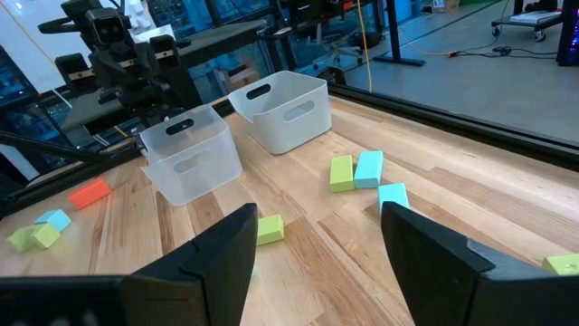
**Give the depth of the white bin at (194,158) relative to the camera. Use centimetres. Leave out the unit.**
42.7

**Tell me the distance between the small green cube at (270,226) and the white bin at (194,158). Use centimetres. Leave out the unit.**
17.0

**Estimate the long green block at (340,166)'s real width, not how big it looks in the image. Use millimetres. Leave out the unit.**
29

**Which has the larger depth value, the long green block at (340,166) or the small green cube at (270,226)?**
long green block

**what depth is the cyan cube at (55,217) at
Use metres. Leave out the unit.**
0.488

